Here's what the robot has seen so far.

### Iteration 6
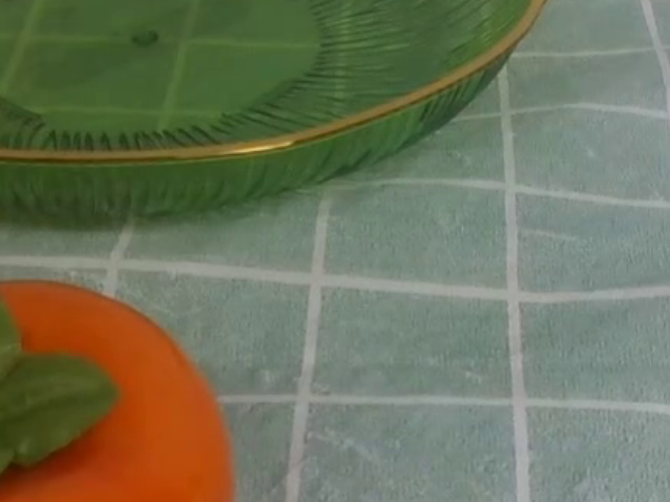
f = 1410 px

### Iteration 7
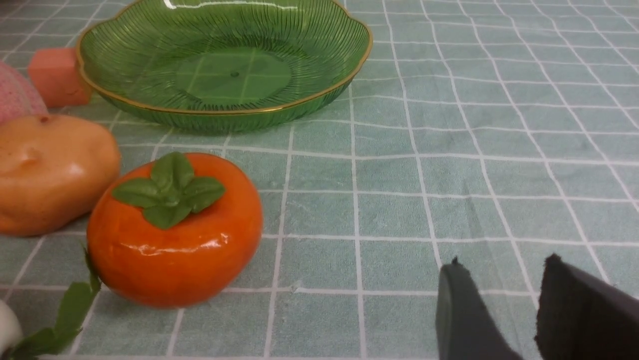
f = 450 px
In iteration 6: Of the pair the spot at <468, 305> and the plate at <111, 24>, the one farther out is the plate at <111, 24>.
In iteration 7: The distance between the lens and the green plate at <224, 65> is 44.2 cm.
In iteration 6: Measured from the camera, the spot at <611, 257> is 35.6 cm away.
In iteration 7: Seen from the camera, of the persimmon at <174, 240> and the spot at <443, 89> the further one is the spot at <443, 89>.
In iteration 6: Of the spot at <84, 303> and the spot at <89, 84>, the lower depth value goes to the spot at <84, 303>.
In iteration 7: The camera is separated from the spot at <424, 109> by 39.6 cm.
